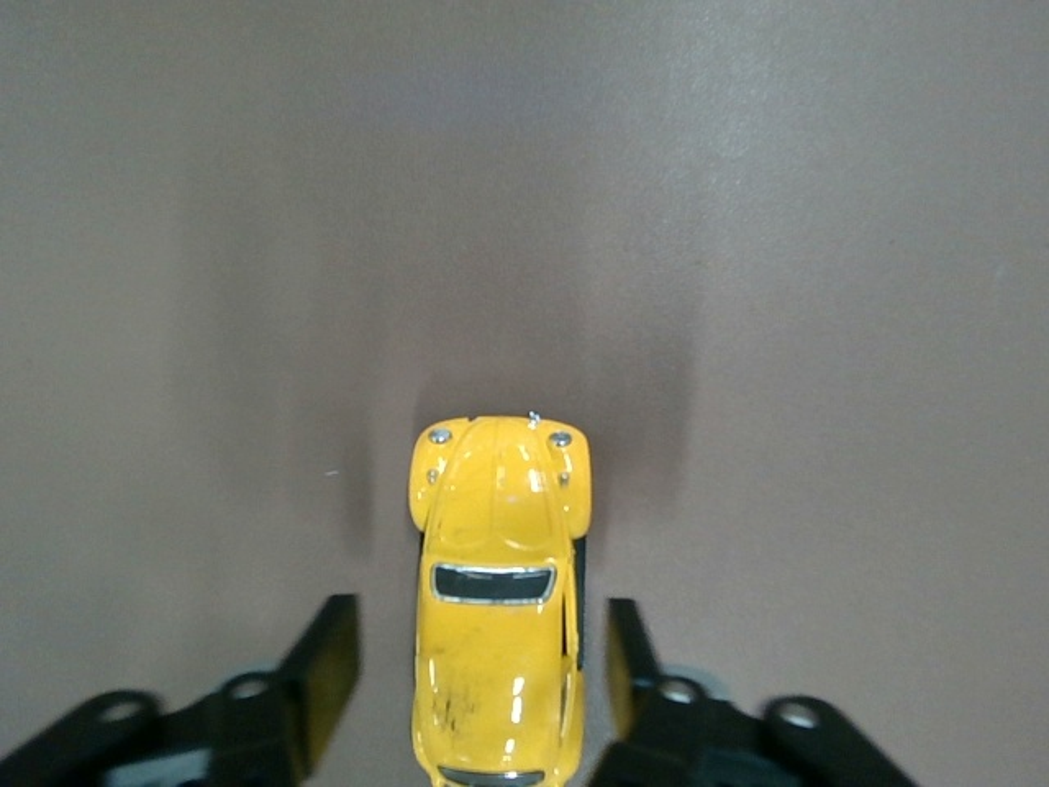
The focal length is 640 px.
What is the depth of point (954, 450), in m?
0.17
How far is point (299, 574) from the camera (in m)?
0.18
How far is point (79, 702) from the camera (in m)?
0.18
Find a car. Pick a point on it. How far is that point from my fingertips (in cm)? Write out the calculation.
Where the fingertips would meet: pixel (486, 627), depth ≈ 16.4 cm
Car: pixel (500, 609), depth ≈ 14.6 cm
Forward = object depth - fingertip depth = 14.6 - 16.4 = -1.8 cm
Right of the fingertips ≈ 0.4 cm
Down from the fingertips ≈ -1.1 cm
Distance = sqrt(forward^2 + right^2 + down^2) = sqrt((-1.8)^2 + 0.4^2 + (-1.1)^2) = 2.1 cm
